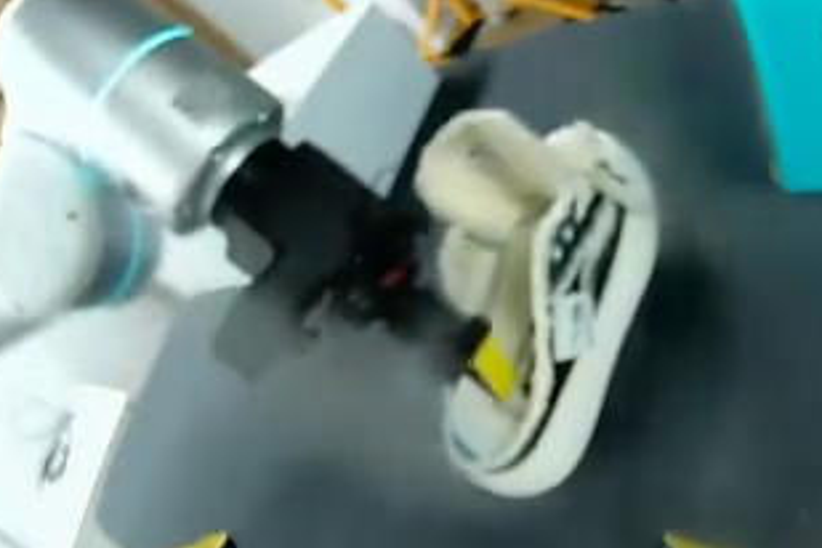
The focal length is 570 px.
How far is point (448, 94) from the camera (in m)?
0.622
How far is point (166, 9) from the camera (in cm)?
137.6
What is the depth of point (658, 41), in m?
0.459
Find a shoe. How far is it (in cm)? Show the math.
Pixel: (546, 254)
Edge pixels: (528, 127), (567, 474)
Size in pixels = sqrt((567 - 528)^2 + (474 - 127)^2) = 349 px
Actual size: about 18.2 cm
Distance from the camera = focal length * actual size / size in pixels = 570 * 18.2 / 349 = 29.7 cm
